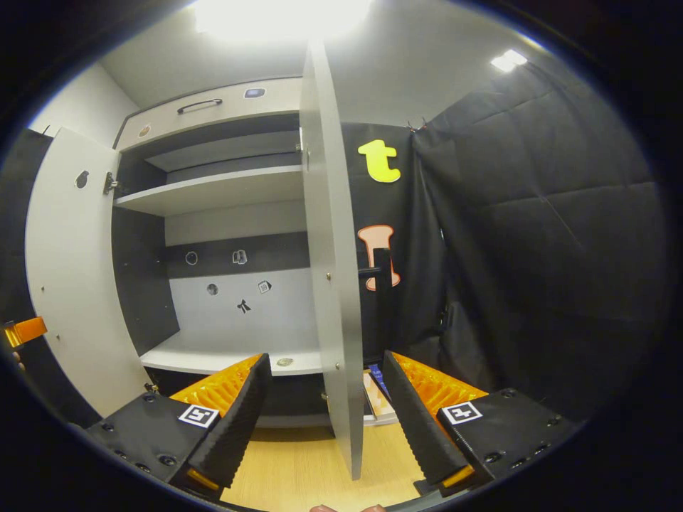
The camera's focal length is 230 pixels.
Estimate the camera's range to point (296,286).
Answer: 557mm
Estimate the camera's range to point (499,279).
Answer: 616mm
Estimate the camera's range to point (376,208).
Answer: 910mm
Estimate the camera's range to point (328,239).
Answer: 155mm
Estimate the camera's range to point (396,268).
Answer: 918mm
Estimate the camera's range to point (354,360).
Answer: 143mm
